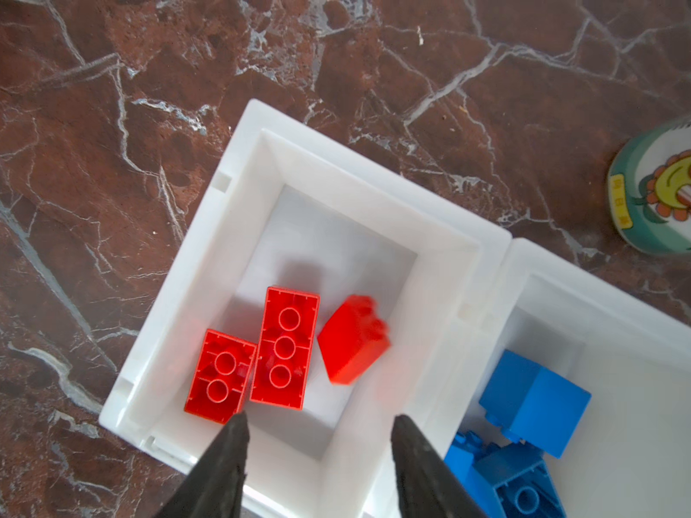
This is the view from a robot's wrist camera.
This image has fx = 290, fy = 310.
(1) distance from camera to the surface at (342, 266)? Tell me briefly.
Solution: The camera is 0.195 m from the surface at (342, 266).
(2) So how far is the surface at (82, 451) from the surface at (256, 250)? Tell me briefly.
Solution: roughly 0.176 m
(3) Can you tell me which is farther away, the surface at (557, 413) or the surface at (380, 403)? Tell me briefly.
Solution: The surface at (557, 413) is deeper.
